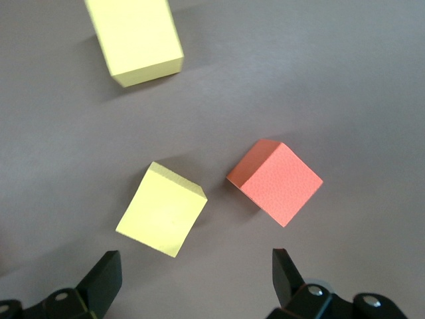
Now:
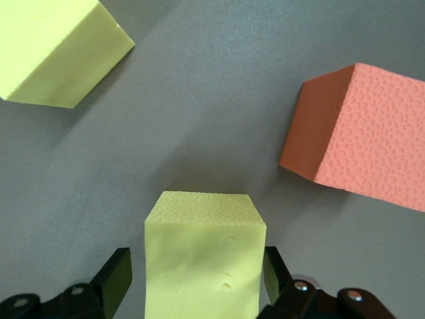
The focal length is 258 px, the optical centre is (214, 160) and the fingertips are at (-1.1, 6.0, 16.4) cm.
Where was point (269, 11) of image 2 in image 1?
[258, 93]
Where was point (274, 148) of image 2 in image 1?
[227, 167]
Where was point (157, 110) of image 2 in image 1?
[173, 114]
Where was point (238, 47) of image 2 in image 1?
[234, 102]
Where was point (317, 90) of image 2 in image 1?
[262, 146]
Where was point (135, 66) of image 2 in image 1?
[173, 83]
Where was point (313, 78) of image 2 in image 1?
[264, 139]
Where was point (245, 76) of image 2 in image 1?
[230, 120]
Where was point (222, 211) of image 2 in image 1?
[186, 185]
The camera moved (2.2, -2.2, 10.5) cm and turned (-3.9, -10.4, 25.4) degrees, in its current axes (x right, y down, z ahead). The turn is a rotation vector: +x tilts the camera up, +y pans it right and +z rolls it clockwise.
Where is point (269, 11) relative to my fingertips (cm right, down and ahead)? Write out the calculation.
In image 1: (258, 93)
Lens distortion: small
Without the rotation = (258, 93) rotated by (3.9, 10.4, -25.4) degrees = (268, 48)
Parallax in y = 48 - 11 = 37 px
Pixels from centre = 48 - 160 = -112 px
Depth = (focal length * move down - pixels from centre * move ahead) / parallax = (258 * (-2.2) - (-112) * 10.5) / 37 = (-567.6 - (-1176)) / 37 = 608.4 / 37 = 16.4 cm
Right of the camera = (x - centre x) * depth / focal length = (269 - 214) * 16.4 / 258 = 3.5 cm
Down from the camera = (y - centre y) * depth / focal length = (11 - 160) * 16.4 / 258 = -9.5 cm
Offset = (right, down, depth) - fingertips = (3.5, -9.5, 16.4) - (-1.1, 6.0, 16.4) = (4.6, -15.5, 0.0) cm
Between the fingers? no
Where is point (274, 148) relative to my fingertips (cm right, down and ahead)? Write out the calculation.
In image 1: (227, 167)
Lens distortion: small
Without the rotation = (227, 167) rotated by (3.9, 10.4, -25.4) degrees = (271, 133)
Parallax in y = 133 - 148 = -15 px
Pixels from centre = 133 - 160 = -27 px
Depth = (focal length * move down - pixels from centre * move ahead) / parallax = (258 * (-2.2) - (-27) * 10.5) / (-15) = (-567.6 - (-283.5)) / (-15) = -284.1 / (-15) = 18.9 cm
Right of the camera = (x - centre x) * depth / focal length = (274 - 214) * 18.9 / 258 = 4.4 cm
Down from the camera = (y - centre y) * depth / focal length = (148 - 160) * 18.9 / 258 = -0.9 cm
Offset = (right, down, depth) - fingertips = (4.4, -0.9, 18.9) - (-1.1, 6.0, 16.4) = (5.5, -6.9, 2.5) cm
Between the fingers? no
